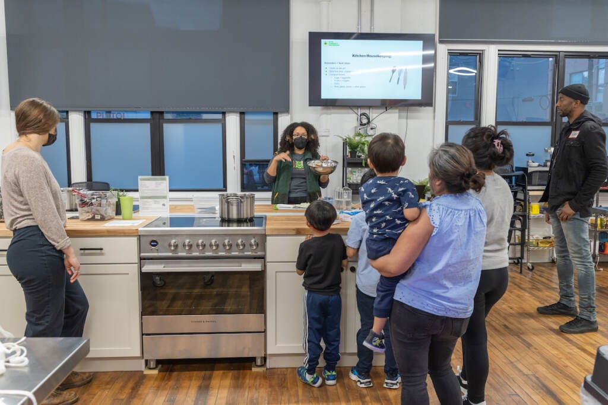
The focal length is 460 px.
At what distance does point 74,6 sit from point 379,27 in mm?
3202

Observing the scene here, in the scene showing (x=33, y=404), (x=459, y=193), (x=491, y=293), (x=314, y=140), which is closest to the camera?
(x=33, y=404)

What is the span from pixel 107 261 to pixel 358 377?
59.9 inches

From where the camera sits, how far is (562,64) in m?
5.39

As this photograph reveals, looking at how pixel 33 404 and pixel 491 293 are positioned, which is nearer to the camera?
pixel 33 404

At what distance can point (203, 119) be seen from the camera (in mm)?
5207

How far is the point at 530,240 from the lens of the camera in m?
5.25

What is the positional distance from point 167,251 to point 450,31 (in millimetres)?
4181

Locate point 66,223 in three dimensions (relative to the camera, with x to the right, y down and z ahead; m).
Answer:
(-1.26, 0.11, 2.44)

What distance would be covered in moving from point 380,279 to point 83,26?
4.56 metres

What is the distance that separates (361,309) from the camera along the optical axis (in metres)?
2.41

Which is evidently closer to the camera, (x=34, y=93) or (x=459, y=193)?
(x=459, y=193)

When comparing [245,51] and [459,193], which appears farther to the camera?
[245,51]

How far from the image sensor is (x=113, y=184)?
5.43 m

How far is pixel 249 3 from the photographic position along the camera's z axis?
4914mm

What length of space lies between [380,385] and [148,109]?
149 inches

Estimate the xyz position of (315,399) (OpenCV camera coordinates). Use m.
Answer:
(0.06, 1.02, 2.38)

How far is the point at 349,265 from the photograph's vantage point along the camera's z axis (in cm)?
262

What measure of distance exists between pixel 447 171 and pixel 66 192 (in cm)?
265

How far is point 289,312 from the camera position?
8.62 ft

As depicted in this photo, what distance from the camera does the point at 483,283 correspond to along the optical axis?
1.86 m

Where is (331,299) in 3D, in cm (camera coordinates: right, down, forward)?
(14, 51, 242)

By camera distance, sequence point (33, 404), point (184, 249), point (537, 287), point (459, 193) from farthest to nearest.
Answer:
point (537, 287)
point (184, 249)
point (459, 193)
point (33, 404)
